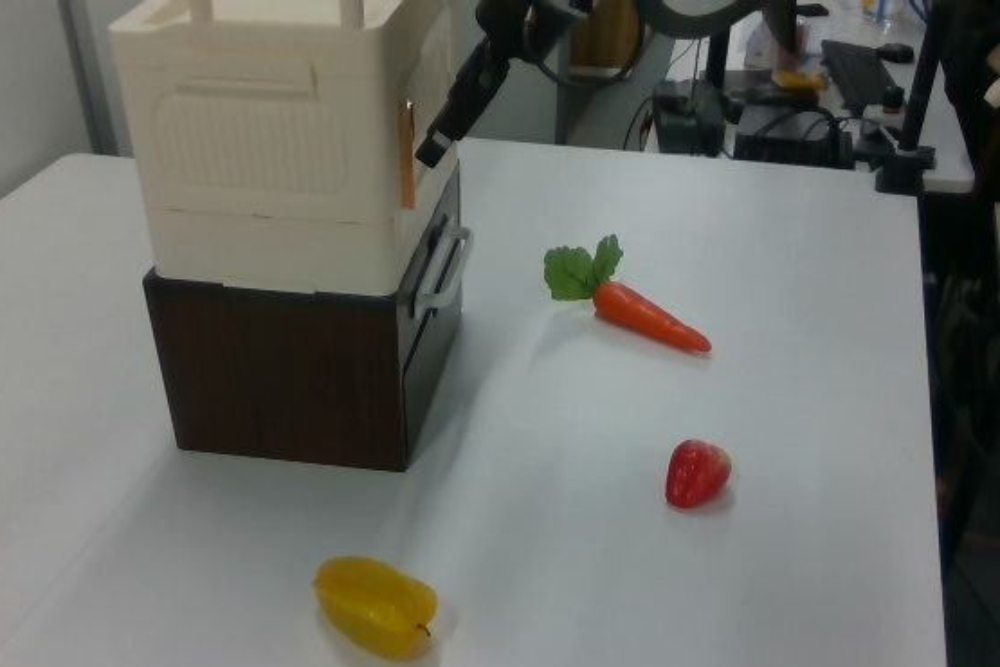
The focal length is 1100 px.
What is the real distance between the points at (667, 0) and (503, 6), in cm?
17.2
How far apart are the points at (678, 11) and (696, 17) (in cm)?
1.4
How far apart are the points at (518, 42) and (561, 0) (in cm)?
5.0
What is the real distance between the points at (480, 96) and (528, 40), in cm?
6.1
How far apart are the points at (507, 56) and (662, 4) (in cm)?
17.3
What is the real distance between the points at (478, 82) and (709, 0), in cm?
21.0
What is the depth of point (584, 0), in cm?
90.0
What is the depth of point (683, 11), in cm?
79.1
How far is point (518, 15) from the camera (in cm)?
91.3
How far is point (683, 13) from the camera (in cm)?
79.2
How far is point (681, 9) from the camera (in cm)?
79.1
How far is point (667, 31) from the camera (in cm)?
81.7
